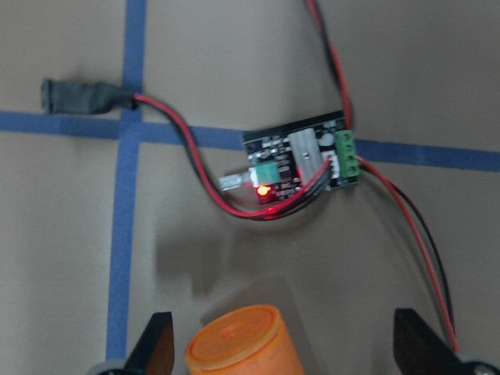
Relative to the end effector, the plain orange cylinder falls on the left.
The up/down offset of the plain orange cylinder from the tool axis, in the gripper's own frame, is four millimetres down.
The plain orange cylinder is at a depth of one hundred forty-eight millimetres.
